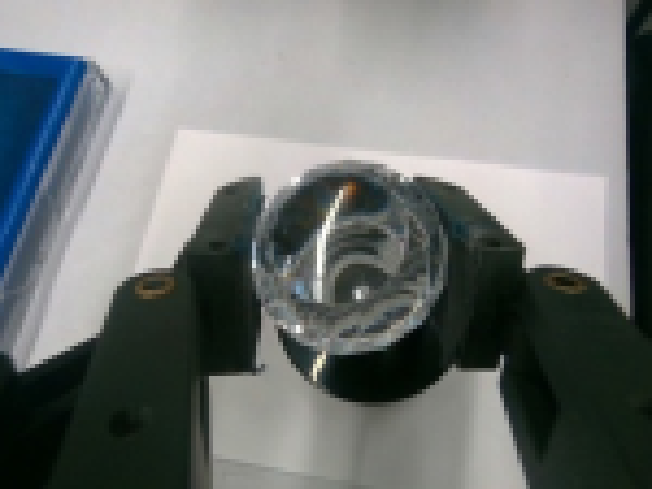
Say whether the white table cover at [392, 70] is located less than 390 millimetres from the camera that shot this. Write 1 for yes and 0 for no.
1

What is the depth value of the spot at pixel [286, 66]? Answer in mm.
167 millimetres

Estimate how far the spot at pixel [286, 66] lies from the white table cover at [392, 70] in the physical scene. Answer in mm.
40 millimetres

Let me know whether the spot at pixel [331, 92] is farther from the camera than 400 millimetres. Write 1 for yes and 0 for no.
0

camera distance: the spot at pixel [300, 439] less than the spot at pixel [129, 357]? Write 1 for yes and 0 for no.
0

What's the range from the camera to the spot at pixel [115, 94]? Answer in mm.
166 millimetres

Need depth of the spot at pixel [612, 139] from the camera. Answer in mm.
153 millimetres

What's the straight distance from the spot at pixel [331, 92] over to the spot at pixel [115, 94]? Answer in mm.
83 millimetres

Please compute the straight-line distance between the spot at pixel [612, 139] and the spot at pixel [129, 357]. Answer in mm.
164 millimetres

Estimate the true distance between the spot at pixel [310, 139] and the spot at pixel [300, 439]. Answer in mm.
99 millimetres

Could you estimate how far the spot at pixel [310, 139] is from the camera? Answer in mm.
157 millimetres

